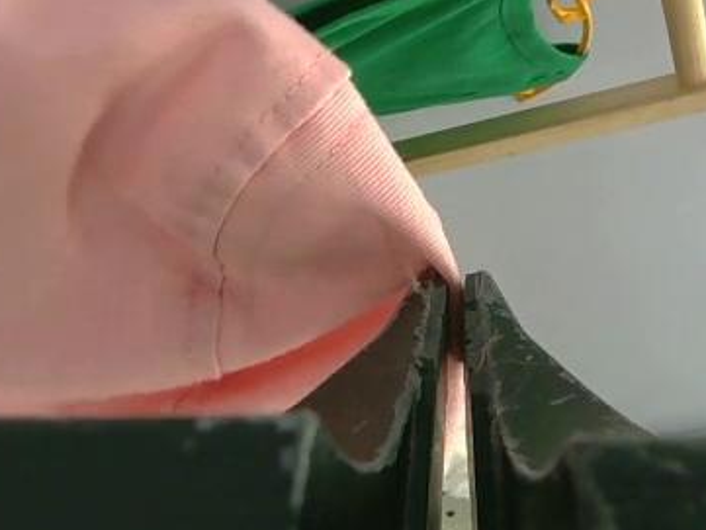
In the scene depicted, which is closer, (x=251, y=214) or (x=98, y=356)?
(x=251, y=214)

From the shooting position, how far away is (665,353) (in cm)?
85.5

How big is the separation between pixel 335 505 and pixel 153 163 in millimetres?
129

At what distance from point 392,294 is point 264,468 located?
123mm

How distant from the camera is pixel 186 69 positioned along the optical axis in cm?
15.6

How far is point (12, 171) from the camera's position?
17.1 centimetres

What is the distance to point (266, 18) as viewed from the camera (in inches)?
5.99

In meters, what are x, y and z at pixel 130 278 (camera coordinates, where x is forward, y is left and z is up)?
(0.177, 0.049, -0.003)

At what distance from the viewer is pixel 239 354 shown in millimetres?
171

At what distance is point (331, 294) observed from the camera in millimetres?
164

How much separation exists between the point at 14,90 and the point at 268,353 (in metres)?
0.075

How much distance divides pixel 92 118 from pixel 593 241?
28.12 inches

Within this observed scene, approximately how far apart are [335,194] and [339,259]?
0.61 inches

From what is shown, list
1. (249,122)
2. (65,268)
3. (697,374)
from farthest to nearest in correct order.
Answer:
(697,374) → (65,268) → (249,122)

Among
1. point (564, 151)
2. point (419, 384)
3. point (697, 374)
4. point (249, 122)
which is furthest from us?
point (697, 374)

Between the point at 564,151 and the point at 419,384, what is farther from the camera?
the point at 564,151

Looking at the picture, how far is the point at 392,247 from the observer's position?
0.152 meters

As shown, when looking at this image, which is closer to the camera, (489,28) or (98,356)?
(98,356)

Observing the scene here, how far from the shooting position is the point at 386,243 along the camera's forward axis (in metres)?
0.153

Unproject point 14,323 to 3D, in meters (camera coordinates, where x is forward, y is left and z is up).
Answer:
(0.187, 0.077, -0.013)

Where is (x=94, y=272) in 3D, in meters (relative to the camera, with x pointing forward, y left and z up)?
(0.180, 0.057, -0.001)

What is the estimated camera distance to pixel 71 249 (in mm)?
180
